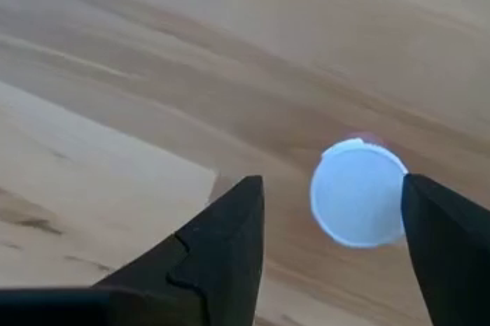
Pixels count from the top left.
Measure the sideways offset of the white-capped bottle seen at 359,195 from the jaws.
Measured sideways from the fingers, the position of the white-capped bottle seen at 359,195 is 0.6 centimeters right.
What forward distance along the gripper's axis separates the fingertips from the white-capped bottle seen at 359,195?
In the gripper's forward direction, the gap from the tips to the white-capped bottle seen at 359,195 measures 1.1 centimeters.
